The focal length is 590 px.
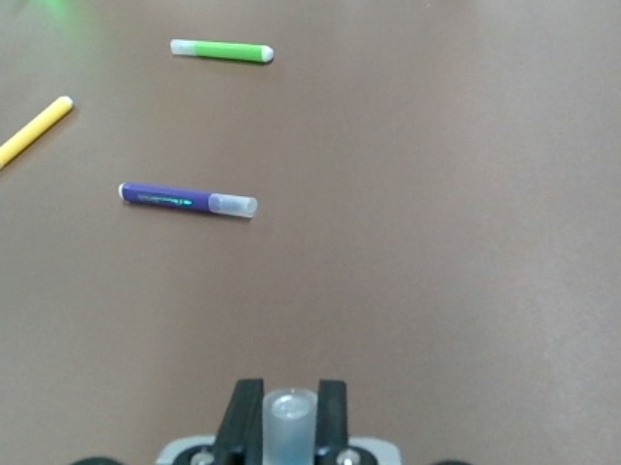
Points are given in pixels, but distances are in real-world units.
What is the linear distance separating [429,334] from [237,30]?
16.56 inches

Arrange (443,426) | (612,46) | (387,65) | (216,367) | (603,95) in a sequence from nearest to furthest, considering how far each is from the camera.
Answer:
(443,426), (216,367), (603,95), (612,46), (387,65)

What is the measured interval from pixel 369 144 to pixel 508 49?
143 mm

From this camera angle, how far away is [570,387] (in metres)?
0.294

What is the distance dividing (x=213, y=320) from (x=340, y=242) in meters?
0.099

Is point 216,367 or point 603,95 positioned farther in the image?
point 603,95

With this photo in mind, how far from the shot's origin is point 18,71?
0.724 m

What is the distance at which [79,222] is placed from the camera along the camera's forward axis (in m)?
0.502

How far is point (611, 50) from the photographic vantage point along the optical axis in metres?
0.428

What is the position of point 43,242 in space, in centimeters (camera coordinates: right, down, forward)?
(-22.5, 0.8, 50.1)

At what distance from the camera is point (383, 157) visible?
435mm

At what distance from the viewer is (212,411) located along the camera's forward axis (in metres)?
0.352

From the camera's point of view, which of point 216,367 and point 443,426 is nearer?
point 443,426

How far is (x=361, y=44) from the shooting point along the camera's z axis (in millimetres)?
533

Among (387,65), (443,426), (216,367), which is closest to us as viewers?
(443,426)

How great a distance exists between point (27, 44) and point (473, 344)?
27.92 inches

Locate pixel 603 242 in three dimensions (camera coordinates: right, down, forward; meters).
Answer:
(0.172, 0.006, 0.335)

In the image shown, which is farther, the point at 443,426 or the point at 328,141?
the point at 328,141

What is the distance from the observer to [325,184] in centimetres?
43.7

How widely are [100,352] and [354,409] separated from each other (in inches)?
7.38

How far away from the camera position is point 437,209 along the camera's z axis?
389 mm

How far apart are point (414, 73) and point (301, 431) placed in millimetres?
390

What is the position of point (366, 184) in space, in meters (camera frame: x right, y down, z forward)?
(0.041, -0.035, 0.424)
